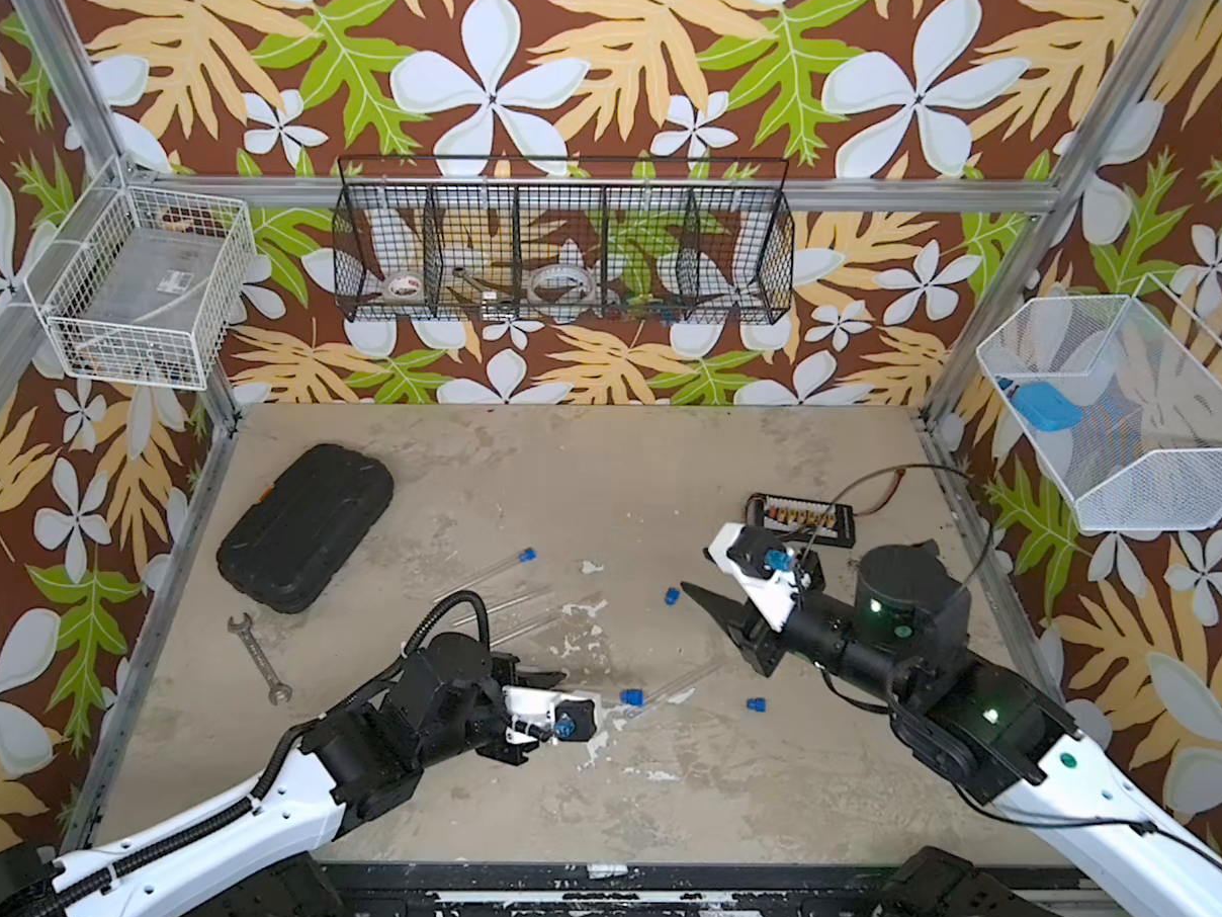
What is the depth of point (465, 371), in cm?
120.5
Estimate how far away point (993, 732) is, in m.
0.491
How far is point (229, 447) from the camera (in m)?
1.245
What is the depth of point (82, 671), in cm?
88.8
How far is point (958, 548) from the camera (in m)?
1.076
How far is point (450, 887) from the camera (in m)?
0.804
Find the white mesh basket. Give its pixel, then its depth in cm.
(1094, 384), 89.9 cm
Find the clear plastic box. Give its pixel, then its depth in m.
(160, 278), 0.875 m
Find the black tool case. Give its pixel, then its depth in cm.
(307, 527), 100.5 cm
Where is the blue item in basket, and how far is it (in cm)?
(1049, 410), 86.8 cm
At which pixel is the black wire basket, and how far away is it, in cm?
(637, 241), 99.8 cm
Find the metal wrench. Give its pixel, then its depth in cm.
(279, 693), 92.0 cm
